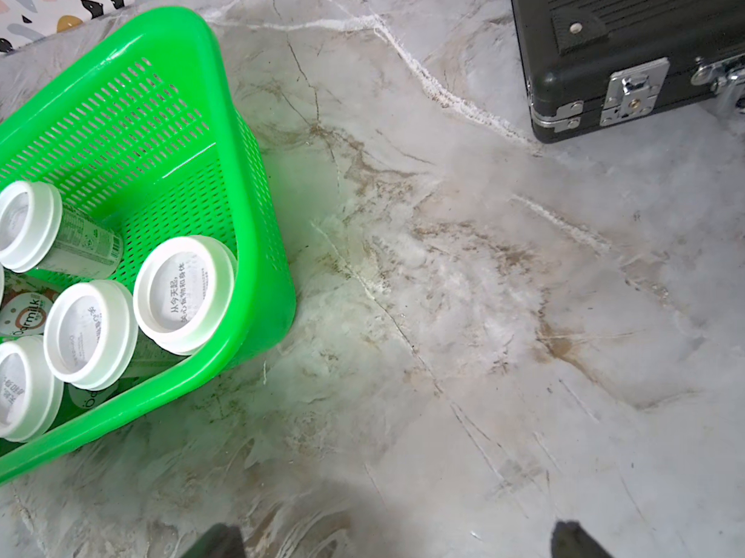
the bright green basket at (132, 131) left-right relation to gripper: left
the black case at (649, 32) target offset from fingertips: 124 mm to the right, 113 mm up, 178 mm forward
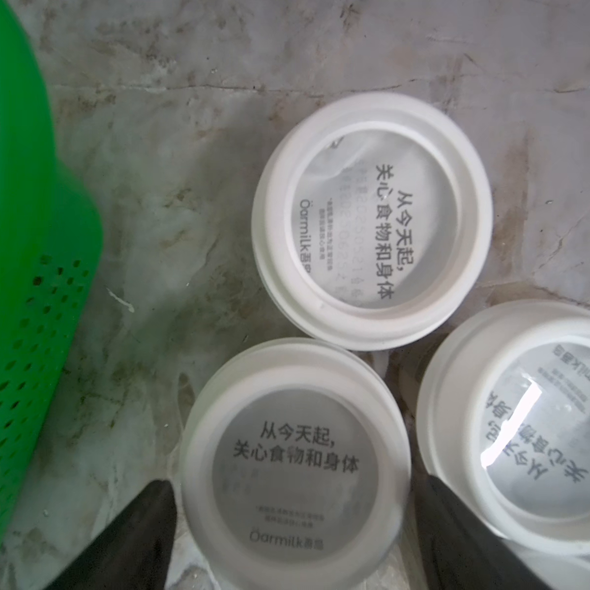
the yogurt cup at (373, 218) left-right relation to gripper: right
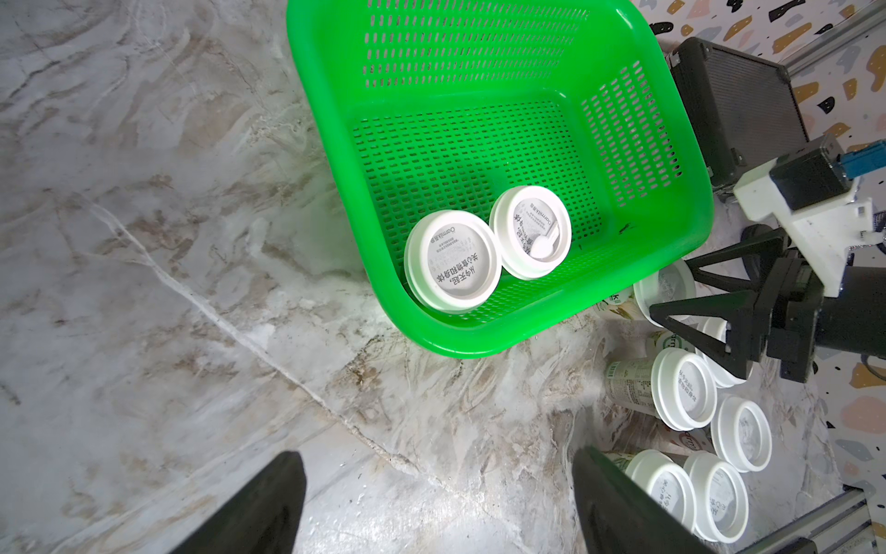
the green basket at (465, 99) left-right relation to gripper: right
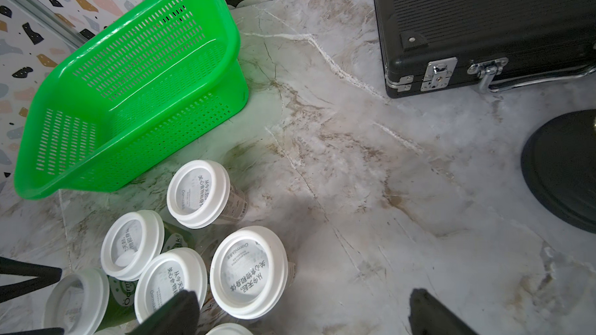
the black case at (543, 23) left-right relation to gripper: right
